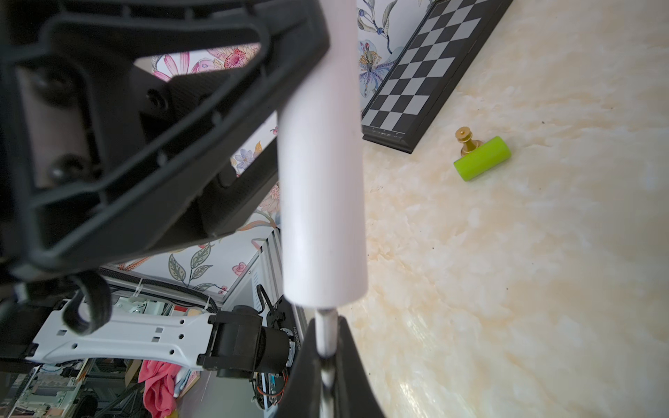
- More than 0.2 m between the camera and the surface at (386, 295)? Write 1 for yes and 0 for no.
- 1
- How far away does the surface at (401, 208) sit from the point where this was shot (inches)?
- 14.9 in
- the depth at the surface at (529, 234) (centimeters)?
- 24.4 cm
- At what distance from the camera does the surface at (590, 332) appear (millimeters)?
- 189 mm
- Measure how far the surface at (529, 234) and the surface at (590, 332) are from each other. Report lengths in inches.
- 3.4 in
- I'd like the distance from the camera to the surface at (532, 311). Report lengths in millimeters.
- 218 mm
